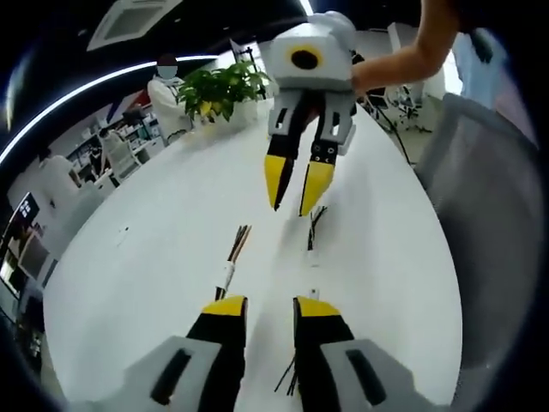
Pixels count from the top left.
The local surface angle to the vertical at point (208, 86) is 10 degrees.
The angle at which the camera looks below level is 38 degrees.
